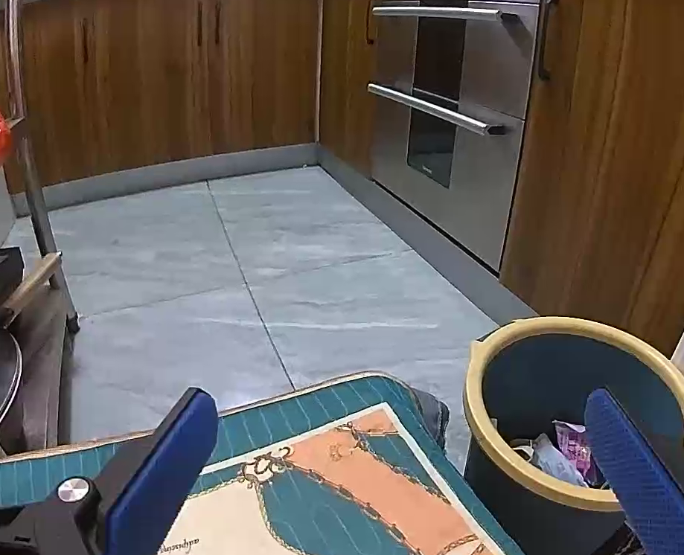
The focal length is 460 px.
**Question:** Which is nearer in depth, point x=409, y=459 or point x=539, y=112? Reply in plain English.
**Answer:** Of point x=409, y=459 and point x=539, y=112, the camera is closer to point x=409, y=459.

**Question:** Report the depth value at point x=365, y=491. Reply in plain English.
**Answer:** Relative to the camera, point x=365, y=491 sits at a depth of 34.9 centimeters.

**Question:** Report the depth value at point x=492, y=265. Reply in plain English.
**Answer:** The scene depth at point x=492, y=265 is 88.7 centimeters.

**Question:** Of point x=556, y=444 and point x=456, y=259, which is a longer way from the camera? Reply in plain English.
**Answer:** Measured from the camera, the farther of point x=556, y=444 and point x=456, y=259 is point x=456, y=259.

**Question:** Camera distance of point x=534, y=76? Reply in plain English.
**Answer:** Relative to the camera, point x=534, y=76 sits at a depth of 66.1 centimeters.

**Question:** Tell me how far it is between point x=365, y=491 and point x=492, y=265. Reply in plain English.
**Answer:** Between point x=365, y=491 and point x=492, y=265, the distance is 64.0 centimeters.

